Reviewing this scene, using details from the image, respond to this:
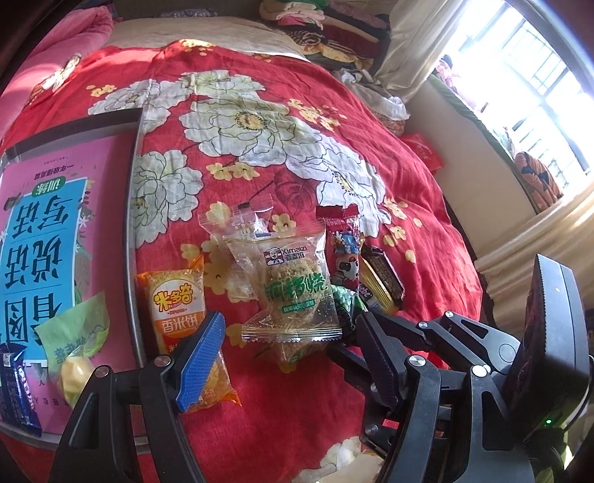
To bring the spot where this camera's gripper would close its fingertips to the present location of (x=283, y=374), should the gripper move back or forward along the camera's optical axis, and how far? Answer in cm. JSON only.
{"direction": "forward", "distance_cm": 2.0}

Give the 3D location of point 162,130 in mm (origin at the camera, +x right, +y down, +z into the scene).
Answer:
(-149, -143, 205)

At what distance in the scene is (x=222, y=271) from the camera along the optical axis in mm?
163

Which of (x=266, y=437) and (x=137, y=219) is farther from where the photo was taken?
(x=137, y=219)

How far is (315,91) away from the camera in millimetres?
386

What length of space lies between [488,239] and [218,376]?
165.1 centimetres

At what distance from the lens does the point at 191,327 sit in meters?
0.120

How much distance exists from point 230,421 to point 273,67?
61.7 cm

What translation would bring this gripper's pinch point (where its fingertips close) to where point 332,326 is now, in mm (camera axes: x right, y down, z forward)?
(26, 11, 9)

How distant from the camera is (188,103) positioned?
23.5cm

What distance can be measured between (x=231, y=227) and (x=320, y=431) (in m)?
0.164

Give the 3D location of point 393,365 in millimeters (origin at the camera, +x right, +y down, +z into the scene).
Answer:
(38, 42, 74)

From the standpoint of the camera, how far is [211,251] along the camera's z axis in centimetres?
16.6

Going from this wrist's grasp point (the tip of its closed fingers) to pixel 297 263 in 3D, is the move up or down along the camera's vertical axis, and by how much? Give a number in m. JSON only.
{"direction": "up", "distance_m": 0.030}

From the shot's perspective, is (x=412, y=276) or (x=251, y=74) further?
(x=251, y=74)

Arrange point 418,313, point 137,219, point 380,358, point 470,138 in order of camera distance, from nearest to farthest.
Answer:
point 380,358, point 137,219, point 418,313, point 470,138

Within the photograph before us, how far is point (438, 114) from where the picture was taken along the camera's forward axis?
1.122 metres

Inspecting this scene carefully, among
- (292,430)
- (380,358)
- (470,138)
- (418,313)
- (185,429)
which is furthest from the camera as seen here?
(470,138)

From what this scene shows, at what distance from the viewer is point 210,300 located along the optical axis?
0.152 metres

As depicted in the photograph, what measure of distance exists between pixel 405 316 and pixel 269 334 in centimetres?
15.4

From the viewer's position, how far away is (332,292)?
0.444 ft

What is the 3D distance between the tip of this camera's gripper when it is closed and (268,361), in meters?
0.050

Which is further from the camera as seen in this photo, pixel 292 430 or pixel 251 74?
pixel 251 74

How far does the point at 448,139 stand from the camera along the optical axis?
113.7cm

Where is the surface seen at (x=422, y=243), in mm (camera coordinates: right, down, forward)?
(176, -15, 274)

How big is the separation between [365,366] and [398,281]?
9.8 centimetres

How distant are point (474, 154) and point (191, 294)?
1.664m
